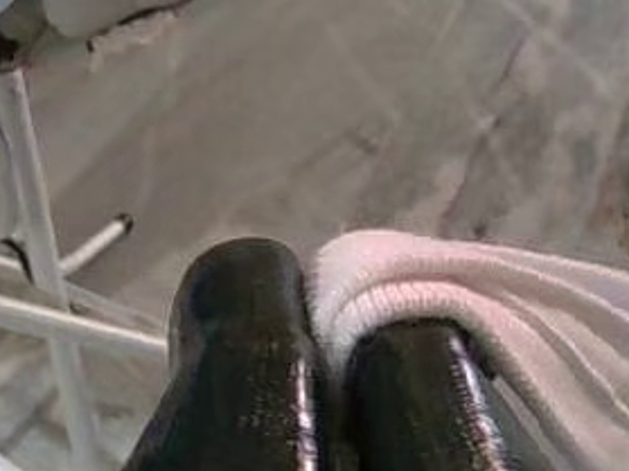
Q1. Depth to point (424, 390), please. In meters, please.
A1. 0.069 m.

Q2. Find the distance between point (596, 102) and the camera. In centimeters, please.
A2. 123.3 cm.

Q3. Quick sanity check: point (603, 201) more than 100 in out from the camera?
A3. No.

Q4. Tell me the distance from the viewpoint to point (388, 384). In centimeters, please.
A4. 7.1 cm.

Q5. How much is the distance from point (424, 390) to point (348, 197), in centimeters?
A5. 120.4 cm.

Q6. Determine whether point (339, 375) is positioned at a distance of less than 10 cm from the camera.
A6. Yes.

